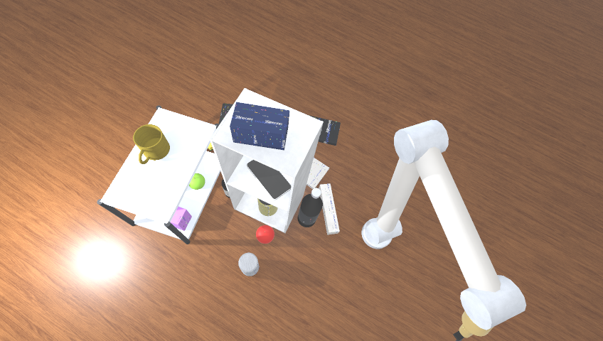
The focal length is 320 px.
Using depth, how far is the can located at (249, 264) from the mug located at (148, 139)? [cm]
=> Around 54 centimeters.
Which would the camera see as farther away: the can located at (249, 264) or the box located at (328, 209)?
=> The box.
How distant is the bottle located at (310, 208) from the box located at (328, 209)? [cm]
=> Around 20 centimeters.
